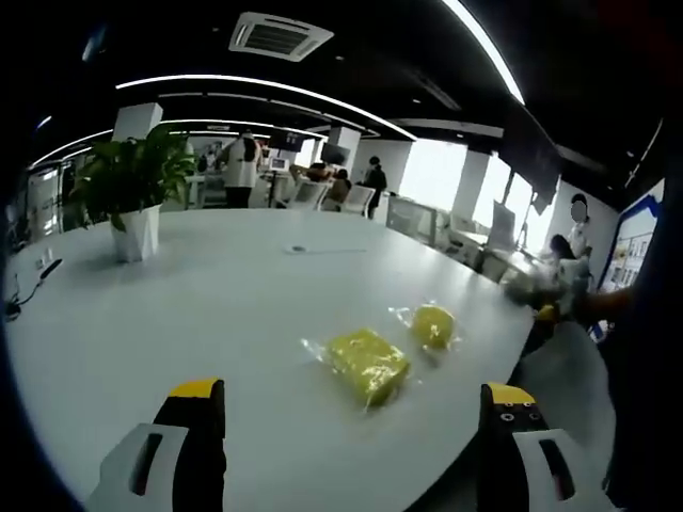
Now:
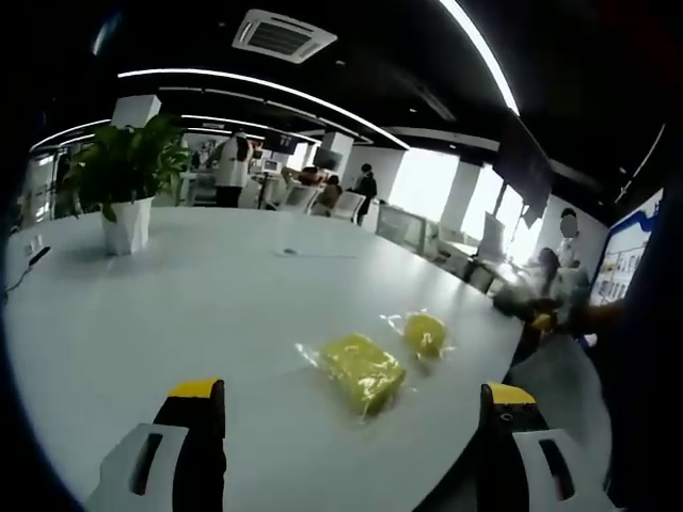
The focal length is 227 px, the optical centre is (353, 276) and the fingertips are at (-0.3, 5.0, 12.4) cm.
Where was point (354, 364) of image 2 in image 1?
[359, 357]
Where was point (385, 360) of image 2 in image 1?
[391, 353]
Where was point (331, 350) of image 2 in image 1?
[336, 344]
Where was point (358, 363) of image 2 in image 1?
[363, 356]
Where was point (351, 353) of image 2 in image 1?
[356, 347]
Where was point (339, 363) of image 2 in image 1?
[344, 357]
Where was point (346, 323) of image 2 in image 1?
[355, 317]
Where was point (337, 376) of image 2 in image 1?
[341, 369]
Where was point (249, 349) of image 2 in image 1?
[256, 346]
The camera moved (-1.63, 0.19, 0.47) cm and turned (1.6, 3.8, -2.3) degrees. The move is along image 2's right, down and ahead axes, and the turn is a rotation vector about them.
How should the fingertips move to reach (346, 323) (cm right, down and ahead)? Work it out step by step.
Same point in image 1: (355, 317)
Lens distortion: small
Without the rotation = (355, 317) rotated by (-1.6, -3.8, 2.3) degrees = (338, 323)
Disparity in x = 338 - 346 = -8 px, too small to triangulate
Depth ≈ 39.0 cm
Right of the camera ≈ -1.2 cm
Down from the camera ≈ 8.3 cm
Offset = (right, down, depth) - fingertips = (-1.2, 8.3, 39.0) - (-0.3, 5.0, 12.4) = (-0.9, 3.3, 26.6) cm
Between the fingers? no
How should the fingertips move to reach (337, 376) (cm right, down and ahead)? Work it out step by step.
Same point in image 1: (341, 369)
Lens distortion: small
Without the rotation = (341, 369) rotated by (-1.6, -3.8, 2.3) degrees = (322, 376)
Disparity in x = 322 - 337 = -15 px
Pixels from centre = 322 - 353 = -31 px
Depth = (focal length · move right - pixels from centre · move ahead) / disparity = (227 · (-1.63) - (-31) · 0.47) / (-15) = (-370.01 - (-14.57)) / (-15) = -355.44 / (-15) = 23.7 cm
Right of the camera ≈ -1.7 cm
Down from the camera ≈ 11.2 cm
Offset = (right, down, depth) - fingertips = (-1.7, 11.2, 23.7) - (-0.3, 5.0, 12.4) = (-1.4, 6.2, 11.3) cm
Between the fingers? no
